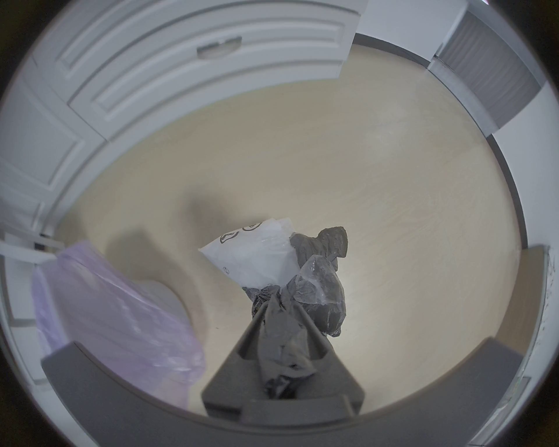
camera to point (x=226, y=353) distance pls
9.2 in

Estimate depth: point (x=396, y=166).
12.9 in

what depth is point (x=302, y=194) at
11.9 in

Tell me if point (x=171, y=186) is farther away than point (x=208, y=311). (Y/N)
Y

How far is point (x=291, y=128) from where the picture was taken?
13.3 in

